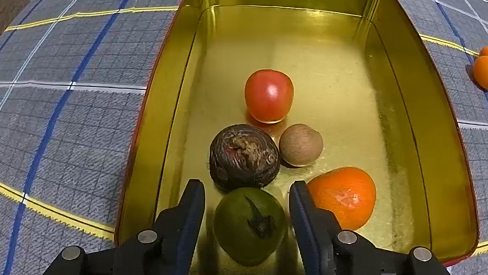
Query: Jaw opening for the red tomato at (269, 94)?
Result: 30 millimetres
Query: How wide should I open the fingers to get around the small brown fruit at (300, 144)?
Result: 26 millimetres
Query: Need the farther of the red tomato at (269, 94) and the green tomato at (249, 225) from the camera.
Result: the red tomato
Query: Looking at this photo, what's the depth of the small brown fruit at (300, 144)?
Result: 143 millimetres
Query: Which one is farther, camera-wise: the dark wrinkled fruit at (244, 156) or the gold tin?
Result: the gold tin
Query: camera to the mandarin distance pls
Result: 118 millimetres
